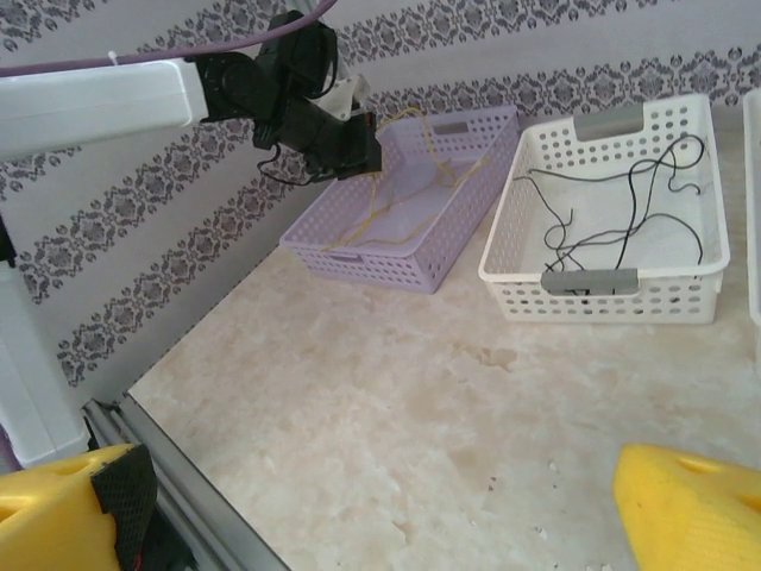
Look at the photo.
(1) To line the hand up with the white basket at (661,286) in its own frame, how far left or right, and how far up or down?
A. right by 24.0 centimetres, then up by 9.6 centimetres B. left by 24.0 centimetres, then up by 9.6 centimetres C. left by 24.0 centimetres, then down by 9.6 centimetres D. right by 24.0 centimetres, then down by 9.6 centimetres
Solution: D
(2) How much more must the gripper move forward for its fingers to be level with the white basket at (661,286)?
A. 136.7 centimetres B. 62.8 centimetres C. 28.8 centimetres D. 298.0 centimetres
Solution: C
